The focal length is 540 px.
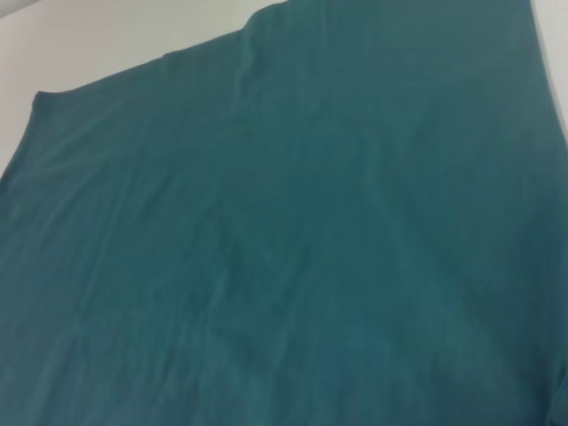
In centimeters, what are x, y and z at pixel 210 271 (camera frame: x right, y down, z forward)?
(-5.5, 4.0, 37.7)

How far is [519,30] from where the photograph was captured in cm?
39.0

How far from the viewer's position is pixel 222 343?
336 millimetres

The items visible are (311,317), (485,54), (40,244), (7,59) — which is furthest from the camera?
(7,59)

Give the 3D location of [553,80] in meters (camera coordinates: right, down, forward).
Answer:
(0.172, -0.087, 0.354)

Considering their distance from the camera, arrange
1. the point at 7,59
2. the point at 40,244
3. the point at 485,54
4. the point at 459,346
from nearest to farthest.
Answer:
the point at 459,346, the point at 485,54, the point at 40,244, the point at 7,59

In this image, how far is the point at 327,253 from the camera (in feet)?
1.129

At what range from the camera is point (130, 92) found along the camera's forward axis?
57.5 cm

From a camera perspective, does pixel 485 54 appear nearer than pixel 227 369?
No

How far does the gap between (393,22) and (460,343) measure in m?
0.293

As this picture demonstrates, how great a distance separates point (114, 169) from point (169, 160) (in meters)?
0.062

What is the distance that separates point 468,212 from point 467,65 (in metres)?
0.131

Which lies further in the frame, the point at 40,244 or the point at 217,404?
the point at 40,244

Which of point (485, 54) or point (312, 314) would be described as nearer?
point (312, 314)

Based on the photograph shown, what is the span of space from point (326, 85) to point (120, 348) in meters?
0.257

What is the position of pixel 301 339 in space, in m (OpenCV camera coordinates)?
(0.007, 0.073, 0.315)

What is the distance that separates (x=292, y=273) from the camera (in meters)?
0.346

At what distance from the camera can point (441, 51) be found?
16.19 inches

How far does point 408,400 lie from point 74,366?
0.769ft

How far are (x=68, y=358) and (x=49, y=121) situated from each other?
330 millimetres

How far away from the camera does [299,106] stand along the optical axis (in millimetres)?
444

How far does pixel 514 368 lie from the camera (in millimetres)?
259

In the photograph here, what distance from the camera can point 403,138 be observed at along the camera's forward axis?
1.234 feet
